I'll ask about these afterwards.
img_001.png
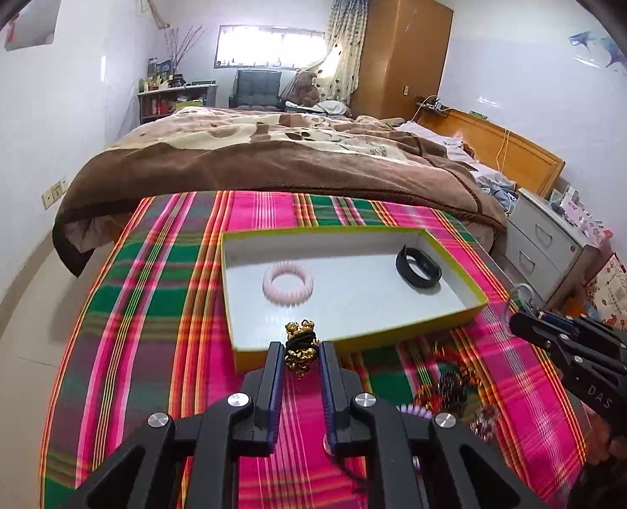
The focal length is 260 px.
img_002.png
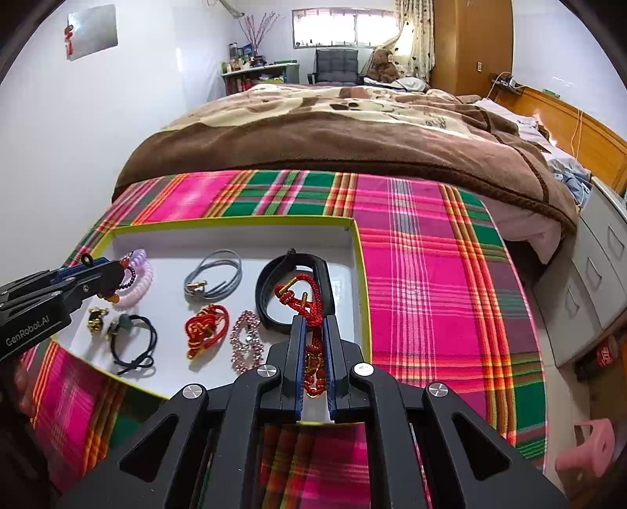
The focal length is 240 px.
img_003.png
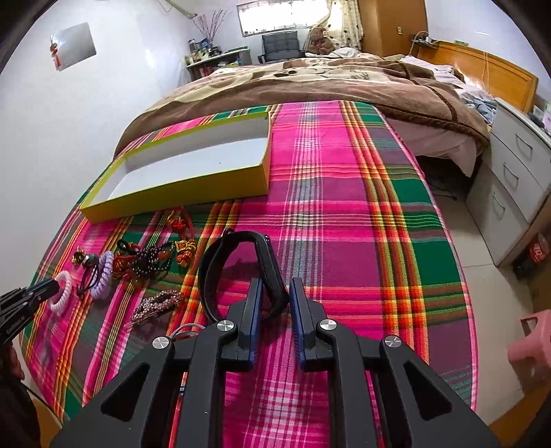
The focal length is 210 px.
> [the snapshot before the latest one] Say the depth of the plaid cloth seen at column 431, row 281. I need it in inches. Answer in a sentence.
The plaid cloth seen at column 431, row 281 is at a depth of 7.2 inches.
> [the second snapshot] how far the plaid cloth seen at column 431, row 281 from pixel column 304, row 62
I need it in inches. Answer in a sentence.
Measured in 3D, the distance from the plaid cloth seen at column 431, row 281 to pixel column 304, row 62 is 113.9 inches.
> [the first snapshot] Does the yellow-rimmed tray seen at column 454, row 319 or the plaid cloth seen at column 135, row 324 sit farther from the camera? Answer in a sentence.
Of the yellow-rimmed tray seen at column 454, row 319 and the plaid cloth seen at column 135, row 324, the one farther from the camera is the yellow-rimmed tray.
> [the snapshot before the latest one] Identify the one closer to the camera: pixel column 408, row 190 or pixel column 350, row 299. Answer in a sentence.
Of pixel column 350, row 299 and pixel column 408, row 190, the one nearer the lens is pixel column 350, row 299.
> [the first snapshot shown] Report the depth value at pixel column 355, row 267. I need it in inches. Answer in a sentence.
Seen from the camera, pixel column 355, row 267 lies at a depth of 12.2 inches.
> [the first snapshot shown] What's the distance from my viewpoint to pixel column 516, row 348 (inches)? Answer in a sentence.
Seen from the camera, pixel column 516, row 348 lies at a depth of 9.6 inches.
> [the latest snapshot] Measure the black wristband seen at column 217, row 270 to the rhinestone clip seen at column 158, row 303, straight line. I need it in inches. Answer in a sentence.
Between the black wristband seen at column 217, row 270 and the rhinestone clip seen at column 158, row 303, the distance is 2.1 inches.
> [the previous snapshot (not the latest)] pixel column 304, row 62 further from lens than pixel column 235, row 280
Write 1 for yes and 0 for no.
1
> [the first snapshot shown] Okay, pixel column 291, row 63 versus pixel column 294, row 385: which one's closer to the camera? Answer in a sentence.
Between pixel column 291, row 63 and pixel column 294, row 385, the one closer to the camera is pixel column 294, row 385.
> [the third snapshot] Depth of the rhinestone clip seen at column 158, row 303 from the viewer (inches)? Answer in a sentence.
The rhinestone clip seen at column 158, row 303 appears at a camera distance of 5.2 inches.
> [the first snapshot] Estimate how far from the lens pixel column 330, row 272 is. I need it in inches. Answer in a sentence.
The picture puts pixel column 330, row 272 at a depth of 11.6 inches.
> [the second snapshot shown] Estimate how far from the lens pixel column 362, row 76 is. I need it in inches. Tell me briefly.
The camera depth at pixel column 362, row 76 is 73.5 inches.
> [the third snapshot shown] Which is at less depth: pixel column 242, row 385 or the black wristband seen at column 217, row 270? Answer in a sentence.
Of pixel column 242, row 385 and the black wristband seen at column 217, row 270, nearest the camera position is pixel column 242, row 385.
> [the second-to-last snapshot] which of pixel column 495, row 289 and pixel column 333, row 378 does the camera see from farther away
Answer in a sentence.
Seen from the camera, of pixel column 495, row 289 and pixel column 333, row 378 the further one is pixel column 495, row 289.
